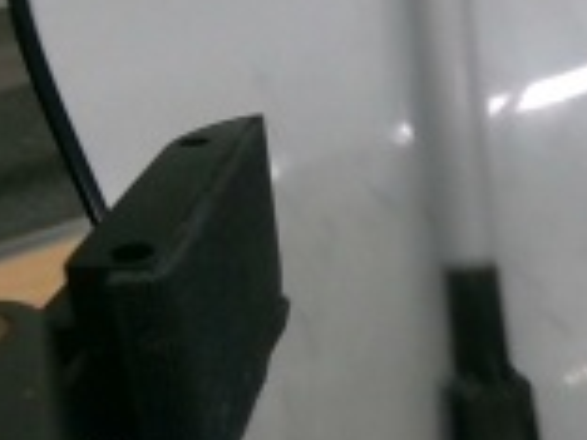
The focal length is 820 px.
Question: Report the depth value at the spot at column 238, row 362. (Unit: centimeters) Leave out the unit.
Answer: 10

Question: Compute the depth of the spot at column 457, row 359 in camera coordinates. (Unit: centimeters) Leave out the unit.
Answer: 14

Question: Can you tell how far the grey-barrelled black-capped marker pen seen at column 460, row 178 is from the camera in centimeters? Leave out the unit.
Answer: 15

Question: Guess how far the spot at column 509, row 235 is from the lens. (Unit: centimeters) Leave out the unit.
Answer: 15

